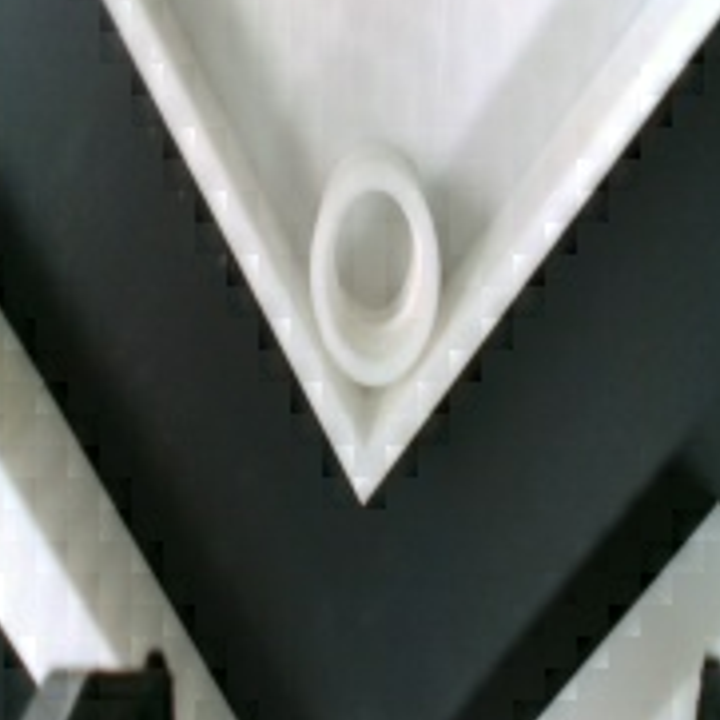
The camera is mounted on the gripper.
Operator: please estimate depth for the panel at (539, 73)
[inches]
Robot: about 6.8 inches
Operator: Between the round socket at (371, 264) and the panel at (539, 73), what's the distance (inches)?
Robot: about 2.2 inches
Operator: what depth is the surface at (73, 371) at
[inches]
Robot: about 7.5 inches
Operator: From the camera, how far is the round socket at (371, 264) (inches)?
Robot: about 7.2 inches
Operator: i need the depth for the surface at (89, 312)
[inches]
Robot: about 7.4 inches
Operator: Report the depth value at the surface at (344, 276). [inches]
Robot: about 7.2 inches
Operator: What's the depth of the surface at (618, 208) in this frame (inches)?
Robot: about 7.1 inches
